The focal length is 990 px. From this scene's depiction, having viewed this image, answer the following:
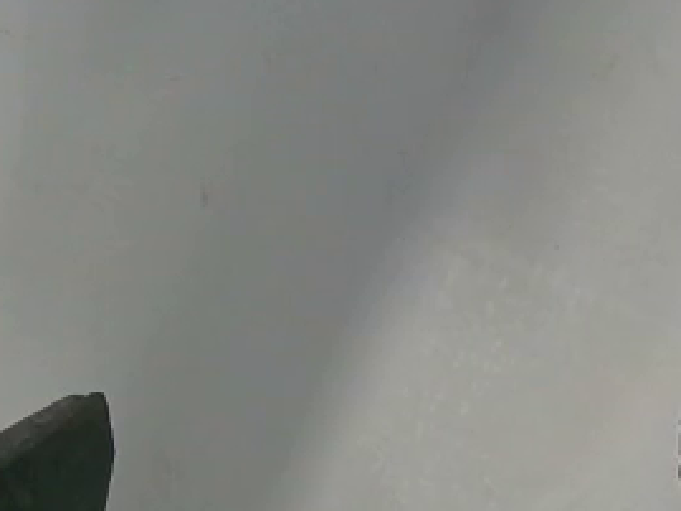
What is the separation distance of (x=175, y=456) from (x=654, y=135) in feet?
0.555

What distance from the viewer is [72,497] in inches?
5.25

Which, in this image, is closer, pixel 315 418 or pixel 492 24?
pixel 492 24

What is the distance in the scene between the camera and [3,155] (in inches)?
11.21

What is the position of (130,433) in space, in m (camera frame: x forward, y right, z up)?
(0.300, -0.063, -0.053)

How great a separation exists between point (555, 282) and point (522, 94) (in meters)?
0.054

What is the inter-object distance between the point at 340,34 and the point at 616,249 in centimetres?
9.9

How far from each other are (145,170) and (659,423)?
0.168 m

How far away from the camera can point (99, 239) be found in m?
0.288

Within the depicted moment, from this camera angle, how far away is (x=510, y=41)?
271 mm

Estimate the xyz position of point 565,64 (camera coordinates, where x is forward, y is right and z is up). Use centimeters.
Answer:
(27.1, 6.2, 5.3)

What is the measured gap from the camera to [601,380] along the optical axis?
289 millimetres

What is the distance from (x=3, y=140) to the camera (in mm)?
284

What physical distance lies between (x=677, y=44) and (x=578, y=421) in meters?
0.112

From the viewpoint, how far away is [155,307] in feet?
0.957

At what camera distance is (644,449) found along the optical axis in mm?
293

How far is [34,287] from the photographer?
293 mm

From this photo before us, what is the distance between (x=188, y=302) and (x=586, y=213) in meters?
0.117

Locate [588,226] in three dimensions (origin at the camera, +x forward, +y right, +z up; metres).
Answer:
(0.280, 0.071, 0.009)
